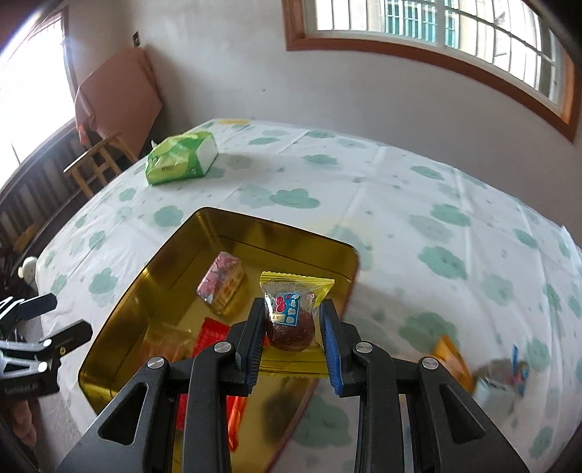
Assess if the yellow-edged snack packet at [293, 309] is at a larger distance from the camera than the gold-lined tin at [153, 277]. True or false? false
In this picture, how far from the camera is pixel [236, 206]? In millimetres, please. 304 millimetres
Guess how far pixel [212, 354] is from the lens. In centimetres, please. 7.0 centimetres
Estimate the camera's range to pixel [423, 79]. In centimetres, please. 63.9 centimetres
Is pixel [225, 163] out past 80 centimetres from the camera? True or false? false
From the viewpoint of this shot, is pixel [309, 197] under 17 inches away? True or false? true
